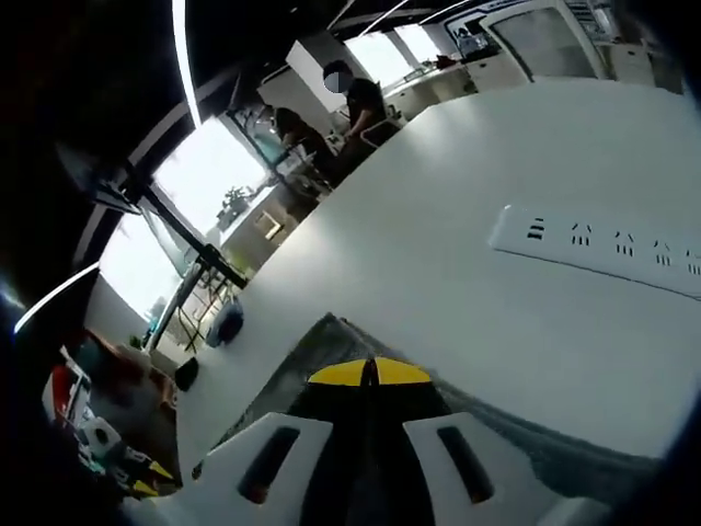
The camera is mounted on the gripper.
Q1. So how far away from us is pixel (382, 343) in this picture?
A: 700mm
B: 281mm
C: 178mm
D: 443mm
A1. C

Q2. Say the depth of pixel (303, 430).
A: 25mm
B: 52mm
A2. B

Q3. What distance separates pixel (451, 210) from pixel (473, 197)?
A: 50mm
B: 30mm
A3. B

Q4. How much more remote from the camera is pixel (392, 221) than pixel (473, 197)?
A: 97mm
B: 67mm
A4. B

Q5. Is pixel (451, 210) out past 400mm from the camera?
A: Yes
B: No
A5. B

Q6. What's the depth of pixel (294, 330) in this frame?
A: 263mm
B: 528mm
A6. A

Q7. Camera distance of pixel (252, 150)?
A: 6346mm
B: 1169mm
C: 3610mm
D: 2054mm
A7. C

